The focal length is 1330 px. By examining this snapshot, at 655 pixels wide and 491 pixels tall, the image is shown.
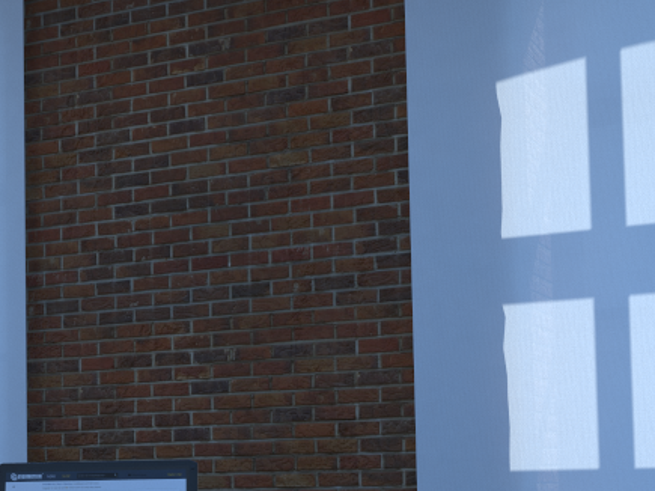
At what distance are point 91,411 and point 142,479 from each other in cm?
334

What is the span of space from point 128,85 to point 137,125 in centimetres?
19

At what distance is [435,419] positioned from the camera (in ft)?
16.6

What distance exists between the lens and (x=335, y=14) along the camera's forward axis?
220 inches

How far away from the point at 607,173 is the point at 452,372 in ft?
3.02

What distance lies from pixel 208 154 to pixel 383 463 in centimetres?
153

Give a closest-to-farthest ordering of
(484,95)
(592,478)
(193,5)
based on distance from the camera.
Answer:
1. (592,478)
2. (484,95)
3. (193,5)

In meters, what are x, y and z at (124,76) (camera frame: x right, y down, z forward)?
(-0.90, -0.74, 5.96)

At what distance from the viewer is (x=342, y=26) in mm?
5560

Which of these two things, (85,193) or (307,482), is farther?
(85,193)

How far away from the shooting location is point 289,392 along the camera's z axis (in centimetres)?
541

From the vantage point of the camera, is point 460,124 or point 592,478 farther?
point 460,124

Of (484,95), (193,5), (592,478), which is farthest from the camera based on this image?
(193,5)

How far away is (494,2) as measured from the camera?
5232 mm

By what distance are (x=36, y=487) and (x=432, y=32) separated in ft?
10.6

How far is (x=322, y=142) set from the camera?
5.52 m

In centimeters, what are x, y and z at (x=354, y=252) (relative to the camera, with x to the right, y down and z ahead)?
(11, 3, 539)

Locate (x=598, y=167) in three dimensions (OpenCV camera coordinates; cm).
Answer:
(98, -28, 497)

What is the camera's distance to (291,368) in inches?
213

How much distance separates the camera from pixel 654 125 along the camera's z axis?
16.1ft

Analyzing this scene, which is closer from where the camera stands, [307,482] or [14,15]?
[307,482]

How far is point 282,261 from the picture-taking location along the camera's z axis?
5.51 m
